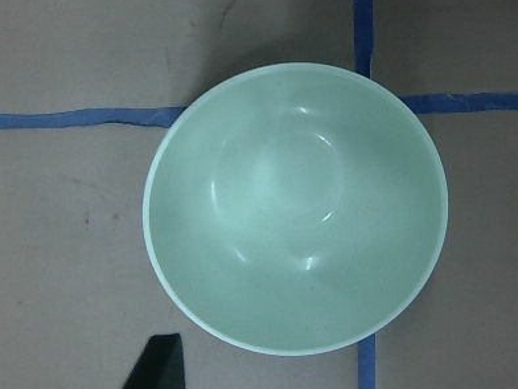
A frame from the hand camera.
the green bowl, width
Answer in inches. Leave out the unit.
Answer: 5.4
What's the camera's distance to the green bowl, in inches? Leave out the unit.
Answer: 12.6
